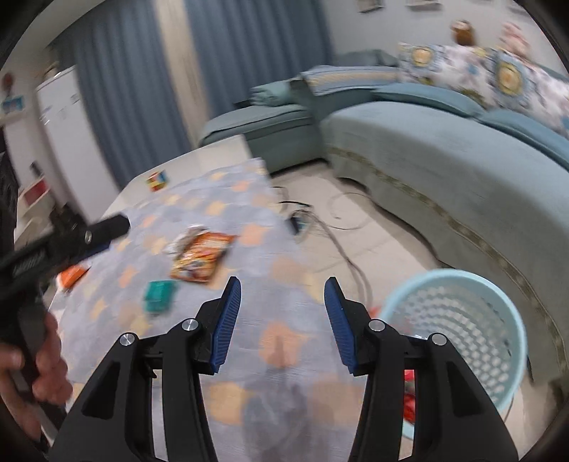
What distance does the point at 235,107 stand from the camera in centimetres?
182.8

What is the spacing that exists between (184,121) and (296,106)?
1.29m

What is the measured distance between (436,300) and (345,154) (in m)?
0.91

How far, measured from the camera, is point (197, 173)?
2.362 feet

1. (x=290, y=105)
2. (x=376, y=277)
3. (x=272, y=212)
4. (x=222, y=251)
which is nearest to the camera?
(x=222, y=251)

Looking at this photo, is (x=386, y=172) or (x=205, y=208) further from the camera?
(x=386, y=172)

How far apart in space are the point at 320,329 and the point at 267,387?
0.264 ft

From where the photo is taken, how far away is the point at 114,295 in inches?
12.01

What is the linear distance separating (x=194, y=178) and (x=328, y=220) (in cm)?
60.8

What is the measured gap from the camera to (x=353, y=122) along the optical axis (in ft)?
2.81

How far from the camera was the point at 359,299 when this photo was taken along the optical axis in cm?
64.8

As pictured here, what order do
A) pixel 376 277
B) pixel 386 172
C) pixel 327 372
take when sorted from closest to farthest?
pixel 327 372, pixel 376 277, pixel 386 172

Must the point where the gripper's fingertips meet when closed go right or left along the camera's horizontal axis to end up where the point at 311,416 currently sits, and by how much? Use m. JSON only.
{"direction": "right", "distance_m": 0.022}

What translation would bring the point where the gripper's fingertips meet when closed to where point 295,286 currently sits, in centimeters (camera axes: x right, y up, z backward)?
(1.2, -3.0, -12.9)

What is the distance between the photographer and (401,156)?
667mm

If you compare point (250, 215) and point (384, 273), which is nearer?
point (250, 215)

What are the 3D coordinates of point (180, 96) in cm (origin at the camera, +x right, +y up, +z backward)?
(-104.1, 135.2, -171.0)

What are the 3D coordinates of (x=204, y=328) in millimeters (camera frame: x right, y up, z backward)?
(-32, -39, -77)

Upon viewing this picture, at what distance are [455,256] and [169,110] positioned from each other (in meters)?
2.46

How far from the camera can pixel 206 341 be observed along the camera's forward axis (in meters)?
0.07

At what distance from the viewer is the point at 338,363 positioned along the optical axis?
0.577 feet

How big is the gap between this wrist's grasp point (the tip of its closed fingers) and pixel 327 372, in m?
0.11

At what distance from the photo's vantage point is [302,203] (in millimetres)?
1132

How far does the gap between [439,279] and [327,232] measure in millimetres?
650

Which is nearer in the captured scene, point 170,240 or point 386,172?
point 170,240

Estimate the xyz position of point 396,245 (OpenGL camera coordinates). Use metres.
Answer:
(0.434, -0.057, -0.771)

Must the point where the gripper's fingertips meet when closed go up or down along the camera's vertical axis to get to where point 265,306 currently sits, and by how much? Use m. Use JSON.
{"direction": "down", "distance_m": 0.051}
